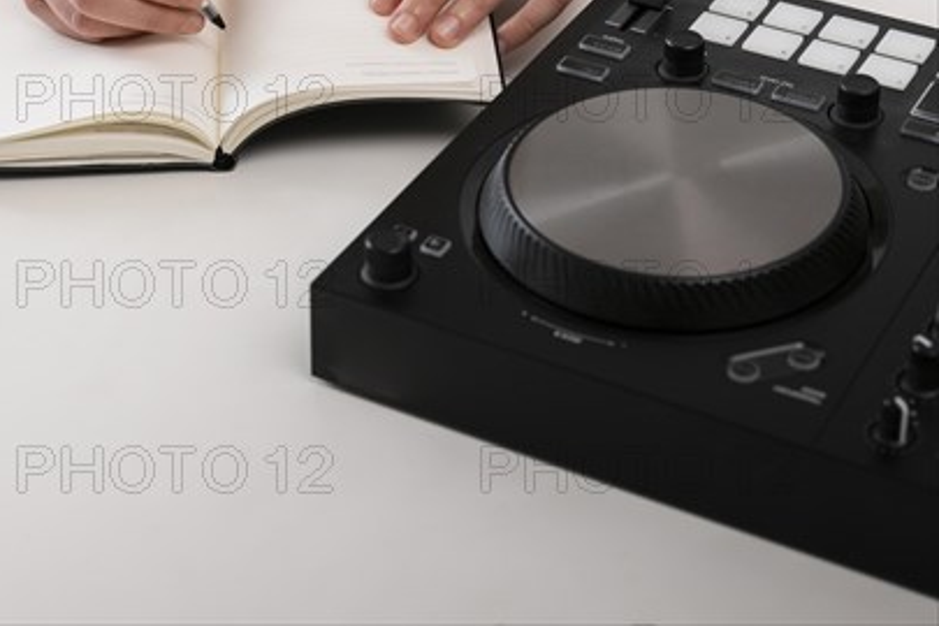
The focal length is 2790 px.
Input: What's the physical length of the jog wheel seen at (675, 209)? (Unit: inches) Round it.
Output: 6 in
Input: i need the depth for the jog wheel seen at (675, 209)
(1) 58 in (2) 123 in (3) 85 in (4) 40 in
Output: (4) 40 in
